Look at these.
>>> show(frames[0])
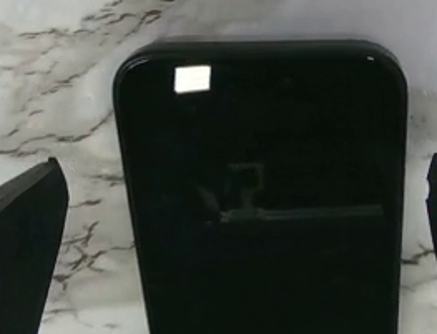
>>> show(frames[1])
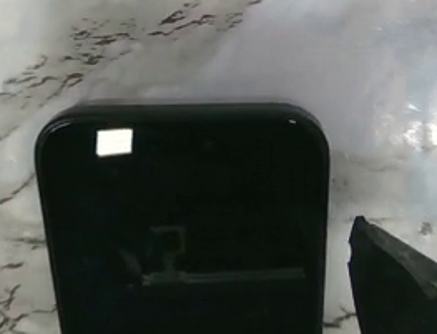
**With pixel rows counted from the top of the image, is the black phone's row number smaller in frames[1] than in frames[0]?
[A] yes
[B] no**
[B]

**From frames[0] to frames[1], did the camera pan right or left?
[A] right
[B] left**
[A]

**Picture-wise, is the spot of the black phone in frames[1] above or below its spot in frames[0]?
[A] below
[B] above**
[A]

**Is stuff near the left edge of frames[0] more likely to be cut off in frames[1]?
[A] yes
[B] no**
[A]

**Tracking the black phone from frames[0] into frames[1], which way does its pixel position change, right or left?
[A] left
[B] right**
[A]

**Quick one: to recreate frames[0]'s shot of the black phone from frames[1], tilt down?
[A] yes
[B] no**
[A]

